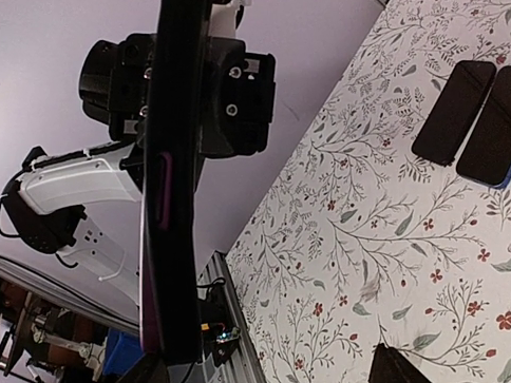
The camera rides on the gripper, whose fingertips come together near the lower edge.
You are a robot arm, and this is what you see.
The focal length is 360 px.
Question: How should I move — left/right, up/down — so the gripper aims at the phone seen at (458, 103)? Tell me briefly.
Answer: Translate 0.236 metres right and 0.013 metres up.

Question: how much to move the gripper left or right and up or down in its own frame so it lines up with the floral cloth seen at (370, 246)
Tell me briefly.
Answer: Go 0.129 metres right and 0.161 metres down.

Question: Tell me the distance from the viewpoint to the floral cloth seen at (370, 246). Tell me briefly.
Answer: The depth is 0.427 metres.

